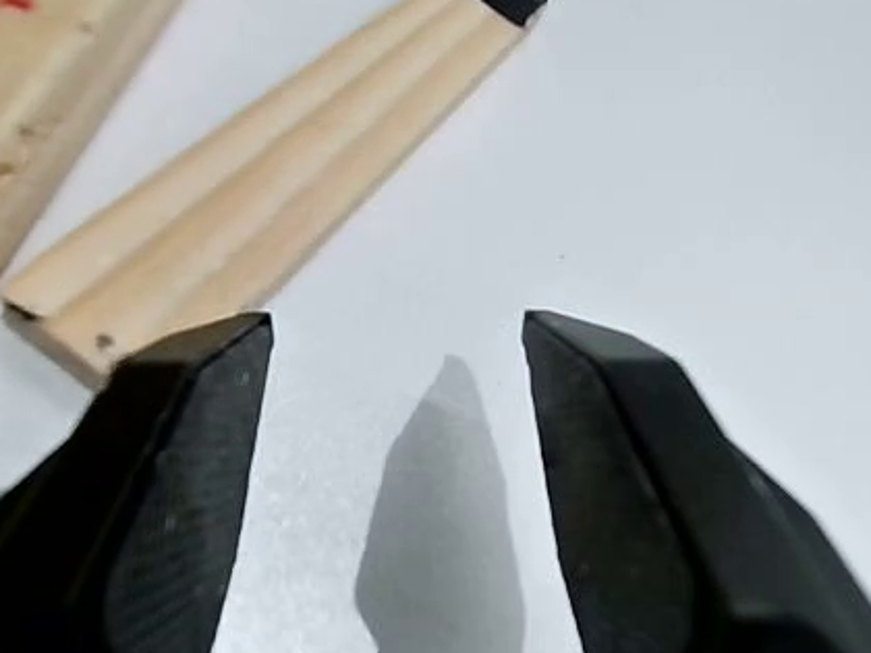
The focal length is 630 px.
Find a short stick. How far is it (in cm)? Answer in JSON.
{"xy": [293, 168], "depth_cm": 12.2}
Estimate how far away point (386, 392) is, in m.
0.110
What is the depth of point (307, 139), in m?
0.127
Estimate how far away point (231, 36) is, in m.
0.137
